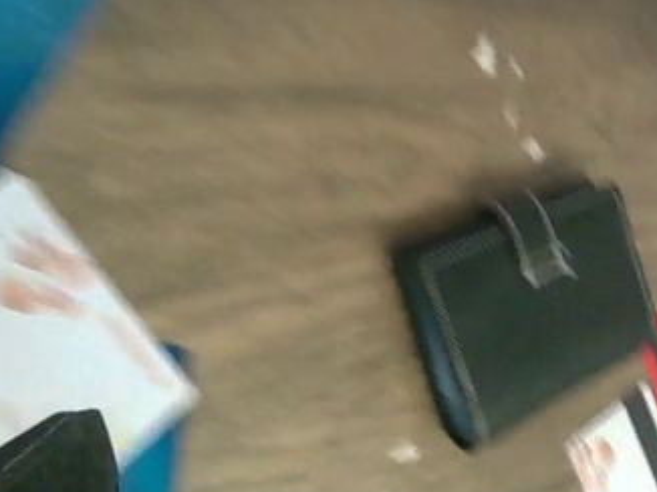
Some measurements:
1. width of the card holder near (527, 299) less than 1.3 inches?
no
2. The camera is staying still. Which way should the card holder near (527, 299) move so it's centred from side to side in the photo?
left
